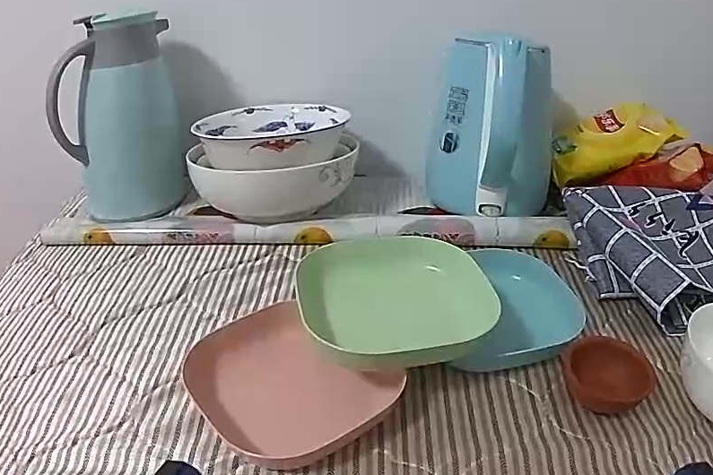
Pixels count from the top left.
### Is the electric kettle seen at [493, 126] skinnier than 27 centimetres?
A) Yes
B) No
A)

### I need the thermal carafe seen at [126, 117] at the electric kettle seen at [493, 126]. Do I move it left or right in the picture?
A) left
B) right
B)

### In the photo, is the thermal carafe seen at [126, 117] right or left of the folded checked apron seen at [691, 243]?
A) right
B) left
B)

